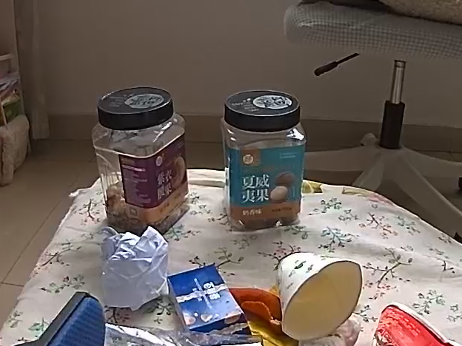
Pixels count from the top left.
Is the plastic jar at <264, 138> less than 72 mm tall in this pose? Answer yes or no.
No.

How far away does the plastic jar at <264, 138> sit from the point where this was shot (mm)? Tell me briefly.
Roughly 528 mm from the viewpoint.

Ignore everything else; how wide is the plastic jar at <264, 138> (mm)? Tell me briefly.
About 94 mm.

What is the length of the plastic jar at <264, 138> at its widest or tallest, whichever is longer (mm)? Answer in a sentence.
That's around 174 mm.

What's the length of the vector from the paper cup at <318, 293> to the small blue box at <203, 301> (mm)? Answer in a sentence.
That's roughly 122 mm.

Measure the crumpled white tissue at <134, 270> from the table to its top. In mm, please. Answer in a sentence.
It's 66 mm tall.

